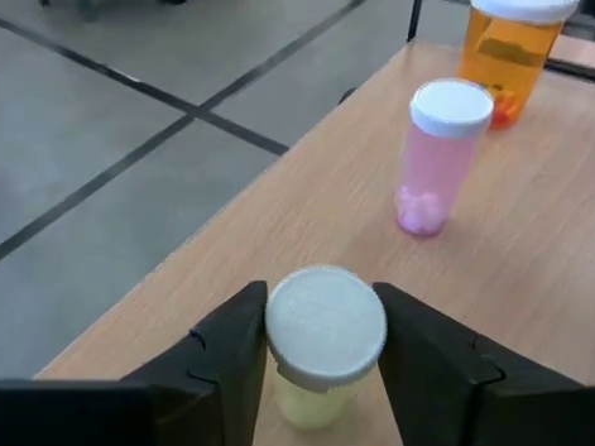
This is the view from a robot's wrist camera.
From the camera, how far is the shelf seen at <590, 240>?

It's 6.7 inches away.

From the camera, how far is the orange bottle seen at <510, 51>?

It's 7.5 inches away.

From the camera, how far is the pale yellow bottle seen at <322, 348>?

It's 3.4 inches away.

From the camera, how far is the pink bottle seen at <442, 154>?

It's 5.7 inches away.

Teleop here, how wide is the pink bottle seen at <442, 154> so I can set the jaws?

Something like 1.0 inches.

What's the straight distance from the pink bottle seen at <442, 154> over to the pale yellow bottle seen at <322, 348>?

approx 3.6 inches

